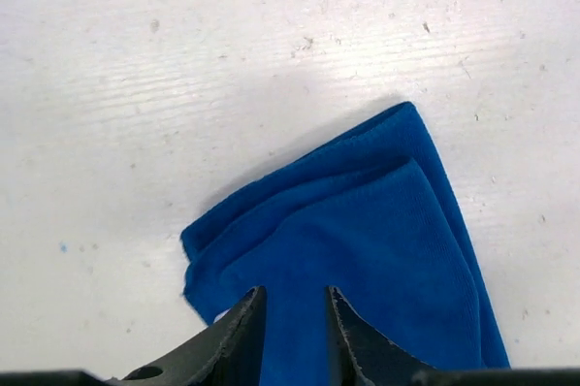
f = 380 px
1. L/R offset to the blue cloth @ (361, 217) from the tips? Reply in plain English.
For the fingers to line up with the blue cloth, the hand should shift 3.3 centimetres to the right.
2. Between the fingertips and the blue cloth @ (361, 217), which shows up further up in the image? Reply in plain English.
In the image, the blue cloth @ (361, 217) appears further up.
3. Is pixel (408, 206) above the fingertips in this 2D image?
Yes.
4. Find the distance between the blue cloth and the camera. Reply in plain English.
As far as I can tell, the blue cloth is 20.8 centimetres from the camera.
